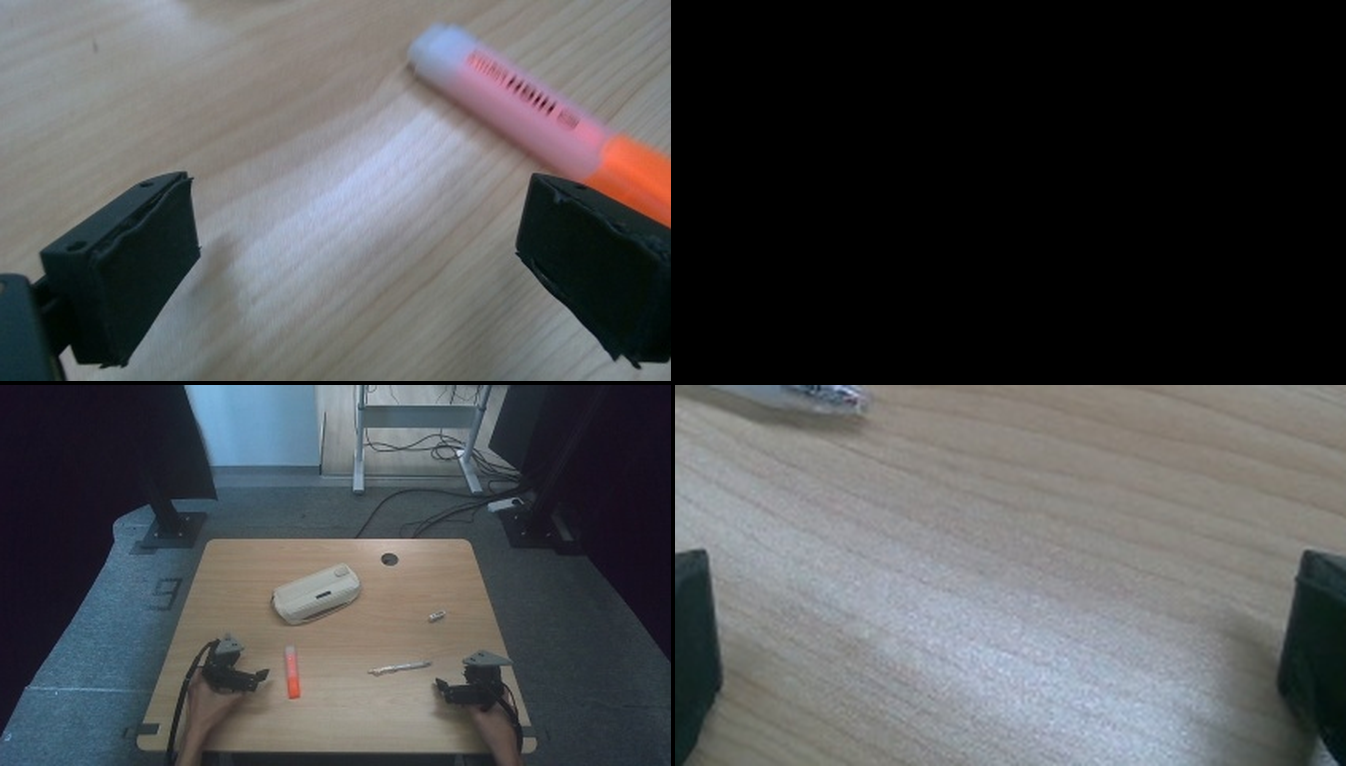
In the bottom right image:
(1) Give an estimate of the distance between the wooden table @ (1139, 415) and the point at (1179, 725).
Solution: About 61 millimetres
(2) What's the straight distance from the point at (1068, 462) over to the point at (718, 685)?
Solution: About 74 millimetres
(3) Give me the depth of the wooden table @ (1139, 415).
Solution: About 126 millimetres
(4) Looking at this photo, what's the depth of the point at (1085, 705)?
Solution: About 103 millimetres
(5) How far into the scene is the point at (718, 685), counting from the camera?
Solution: About 95 millimetres
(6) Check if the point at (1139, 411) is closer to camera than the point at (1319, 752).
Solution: No
